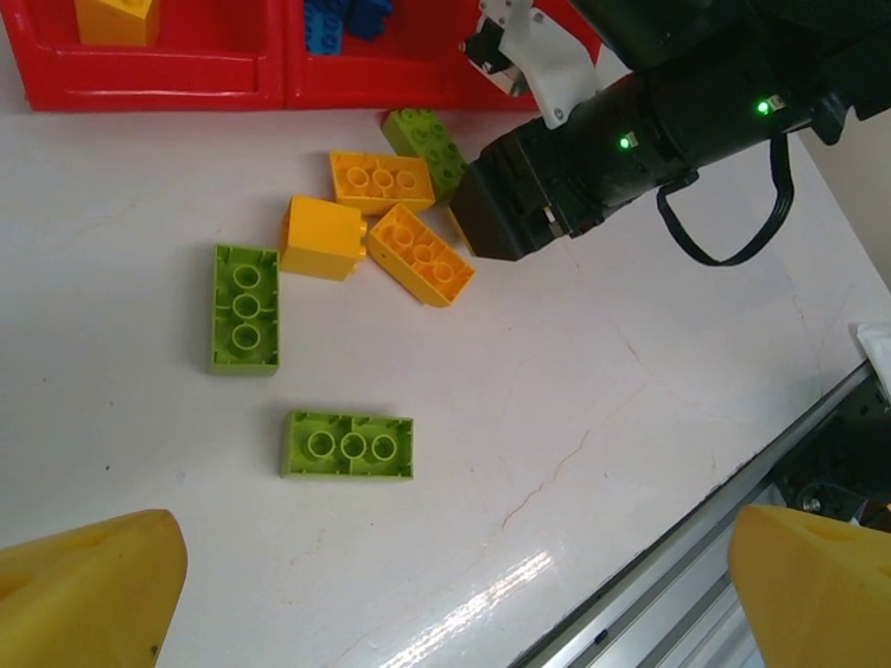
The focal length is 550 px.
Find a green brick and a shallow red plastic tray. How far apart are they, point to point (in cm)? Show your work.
Green brick: pixel (245, 272), depth ≈ 27.6 cm
Shallow red plastic tray: pixel (217, 56), depth ≈ 27.9 cm
Difference across the image ≈ 11.3 cm
Depth difference = 27.9 − 27.6 = 0.3 cm
Total distance = √(difference across the image² + depth difference²) = √(11.3² + 0.3²) = 11.3 cm
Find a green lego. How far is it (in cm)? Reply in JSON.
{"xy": [415, 132], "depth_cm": 35.3}
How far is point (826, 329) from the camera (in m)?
0.54
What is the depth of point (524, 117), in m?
0.44
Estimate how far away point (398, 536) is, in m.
0.29
